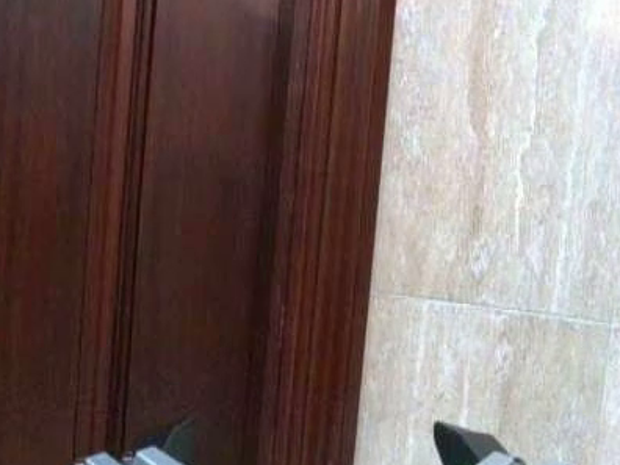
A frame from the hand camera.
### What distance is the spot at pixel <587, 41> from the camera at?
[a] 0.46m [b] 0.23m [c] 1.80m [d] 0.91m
a

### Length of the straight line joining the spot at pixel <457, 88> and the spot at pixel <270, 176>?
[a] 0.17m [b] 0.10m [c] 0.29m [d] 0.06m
a

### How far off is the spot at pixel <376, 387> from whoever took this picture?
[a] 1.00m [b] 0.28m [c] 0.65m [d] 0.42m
d

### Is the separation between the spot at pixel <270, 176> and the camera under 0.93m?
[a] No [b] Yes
b

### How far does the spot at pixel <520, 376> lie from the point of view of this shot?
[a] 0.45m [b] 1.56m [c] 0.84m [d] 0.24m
a

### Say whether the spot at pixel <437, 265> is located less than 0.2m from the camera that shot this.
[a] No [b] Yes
a

